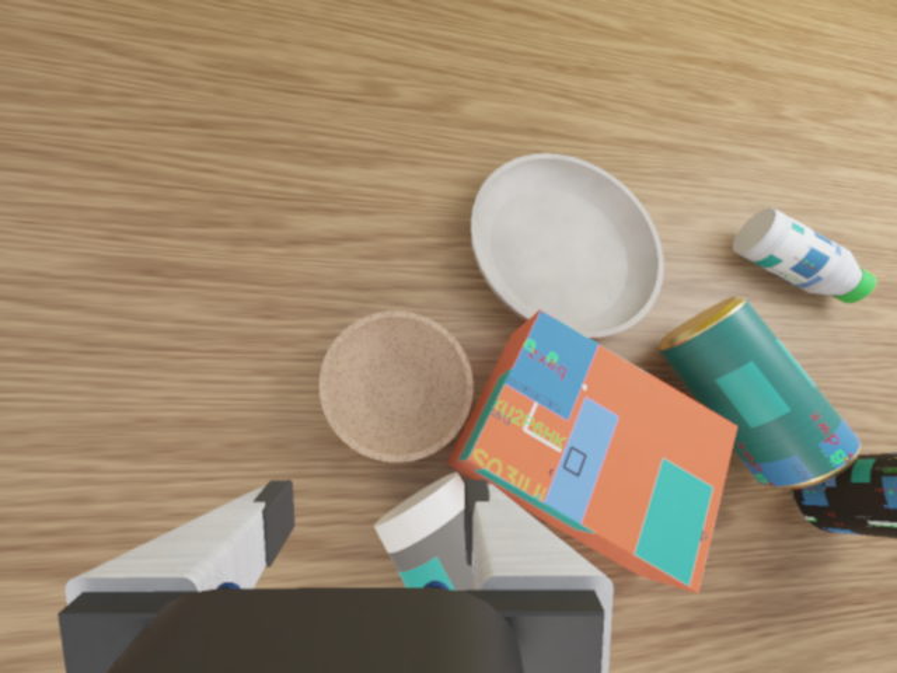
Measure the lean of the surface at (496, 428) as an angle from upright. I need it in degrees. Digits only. 90
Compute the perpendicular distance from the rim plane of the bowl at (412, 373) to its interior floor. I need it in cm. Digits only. 2.5
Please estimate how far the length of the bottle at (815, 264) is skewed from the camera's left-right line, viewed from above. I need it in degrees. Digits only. 25
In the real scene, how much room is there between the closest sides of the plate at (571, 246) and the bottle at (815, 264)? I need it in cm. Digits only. 8.8
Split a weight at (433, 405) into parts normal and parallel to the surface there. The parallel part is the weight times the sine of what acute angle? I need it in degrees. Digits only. 38
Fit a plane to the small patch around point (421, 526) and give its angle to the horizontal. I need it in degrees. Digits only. 17
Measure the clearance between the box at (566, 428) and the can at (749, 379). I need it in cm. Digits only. 1.4
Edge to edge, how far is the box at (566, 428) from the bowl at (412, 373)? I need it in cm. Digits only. 0.6
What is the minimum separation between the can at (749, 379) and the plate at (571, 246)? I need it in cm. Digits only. 2.2
